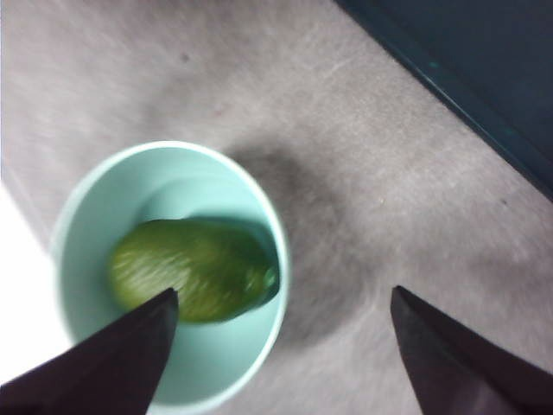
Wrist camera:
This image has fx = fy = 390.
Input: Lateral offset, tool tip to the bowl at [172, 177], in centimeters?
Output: It's 6.1 cm left.
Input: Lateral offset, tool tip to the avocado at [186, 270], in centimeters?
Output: It's 4.5 cm left.
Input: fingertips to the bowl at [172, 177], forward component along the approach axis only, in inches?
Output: 3.9 in in the pointing direction.
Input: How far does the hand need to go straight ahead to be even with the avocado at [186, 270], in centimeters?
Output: Roughly 5.2 cm.
